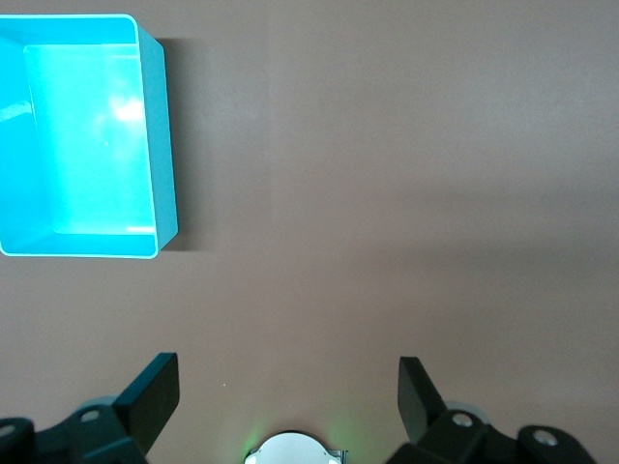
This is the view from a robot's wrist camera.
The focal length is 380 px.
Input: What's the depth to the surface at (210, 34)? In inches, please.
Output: 22.0 in.
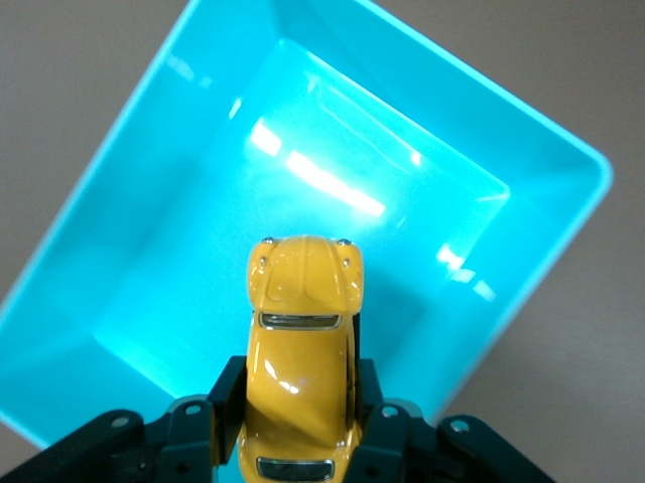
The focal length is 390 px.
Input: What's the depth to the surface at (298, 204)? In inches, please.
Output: 12.3 in.
